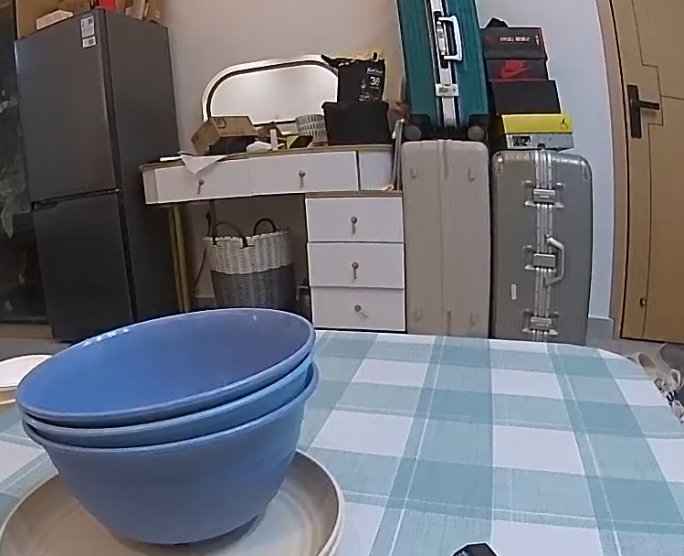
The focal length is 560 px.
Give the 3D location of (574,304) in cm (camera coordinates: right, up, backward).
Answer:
(89.7, -6.1, -201.3)

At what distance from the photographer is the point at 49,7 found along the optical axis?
8.368ft

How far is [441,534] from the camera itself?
1.138 ft

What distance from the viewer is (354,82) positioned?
2.18 m

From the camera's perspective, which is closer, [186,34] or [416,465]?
[416,465]

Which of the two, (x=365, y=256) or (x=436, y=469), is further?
(x=365, y=256)

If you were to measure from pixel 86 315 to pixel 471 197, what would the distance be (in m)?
1.86

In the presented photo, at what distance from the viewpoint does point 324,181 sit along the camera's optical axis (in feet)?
7.25

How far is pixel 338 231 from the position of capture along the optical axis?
223.8 centimetres

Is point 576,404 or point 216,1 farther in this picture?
point 216,1

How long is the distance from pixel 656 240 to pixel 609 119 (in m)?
0.59

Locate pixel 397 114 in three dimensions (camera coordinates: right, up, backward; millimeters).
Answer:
(251, 677, -2254)

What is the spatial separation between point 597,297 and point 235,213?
5.849 ft

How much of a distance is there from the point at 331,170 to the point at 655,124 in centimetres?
160.0

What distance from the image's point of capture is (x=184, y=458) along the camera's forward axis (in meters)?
0.24

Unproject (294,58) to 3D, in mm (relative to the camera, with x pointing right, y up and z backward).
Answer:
(-176, 1041, -2507)

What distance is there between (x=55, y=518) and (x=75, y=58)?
251.9cm

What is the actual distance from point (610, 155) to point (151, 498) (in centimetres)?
265.9

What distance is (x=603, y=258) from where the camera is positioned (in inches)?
98.63

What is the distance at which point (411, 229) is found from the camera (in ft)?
7.05

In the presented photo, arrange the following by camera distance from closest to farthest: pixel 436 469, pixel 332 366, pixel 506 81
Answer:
pixel 436 469, pixel 332 366, pixel 506 81

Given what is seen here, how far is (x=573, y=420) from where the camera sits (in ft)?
1.71

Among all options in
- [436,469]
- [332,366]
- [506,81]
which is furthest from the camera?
[506,81]
